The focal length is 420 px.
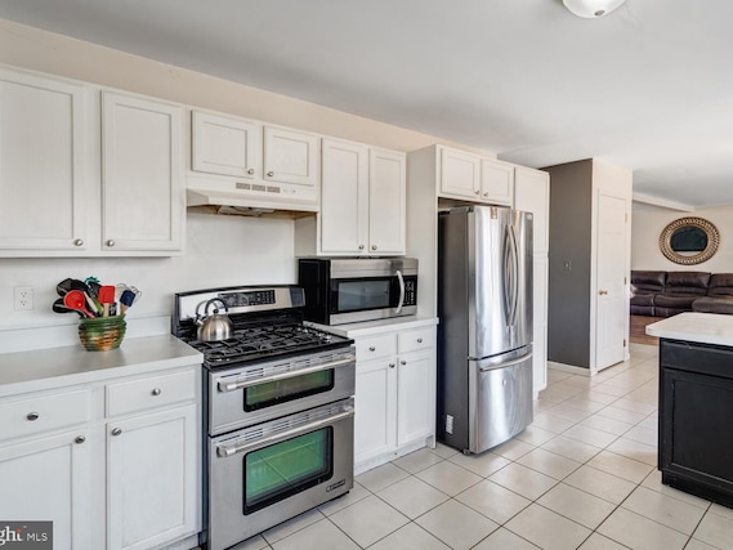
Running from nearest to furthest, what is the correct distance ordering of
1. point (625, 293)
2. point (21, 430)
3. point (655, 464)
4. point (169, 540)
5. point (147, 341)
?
point (21, 430), point (169, 540), point (147, 341), point (655, 464), point (625, 293)

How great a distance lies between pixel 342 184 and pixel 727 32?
211cm

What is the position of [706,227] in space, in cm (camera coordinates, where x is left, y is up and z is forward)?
(-705, 99, 864)

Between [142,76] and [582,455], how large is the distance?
140 inches

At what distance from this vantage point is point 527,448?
2.95m

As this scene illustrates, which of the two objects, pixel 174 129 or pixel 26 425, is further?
pixel 174 129

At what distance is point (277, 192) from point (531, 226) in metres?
1.88

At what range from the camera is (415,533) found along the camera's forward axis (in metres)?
2.05

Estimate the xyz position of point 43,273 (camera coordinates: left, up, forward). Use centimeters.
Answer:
(154, 1, 206)

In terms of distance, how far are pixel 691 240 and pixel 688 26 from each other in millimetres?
8758

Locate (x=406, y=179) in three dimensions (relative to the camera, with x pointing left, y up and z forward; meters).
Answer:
(-0.30, 0.70, 3.13)

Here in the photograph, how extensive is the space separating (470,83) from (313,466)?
7.95ft

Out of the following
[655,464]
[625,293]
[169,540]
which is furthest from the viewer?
[625,293]

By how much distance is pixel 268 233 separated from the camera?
2.77 metres

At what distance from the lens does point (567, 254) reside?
4.69 metres

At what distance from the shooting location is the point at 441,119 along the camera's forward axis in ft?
10.8

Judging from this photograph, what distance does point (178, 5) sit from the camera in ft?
6.19

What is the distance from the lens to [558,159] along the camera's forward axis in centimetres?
450

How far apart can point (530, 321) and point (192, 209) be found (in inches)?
95.9

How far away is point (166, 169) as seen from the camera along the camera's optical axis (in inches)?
83.1

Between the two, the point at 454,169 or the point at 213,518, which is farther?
the point at 454,169

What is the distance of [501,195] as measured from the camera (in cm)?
345

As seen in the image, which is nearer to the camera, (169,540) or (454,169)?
(169,540)
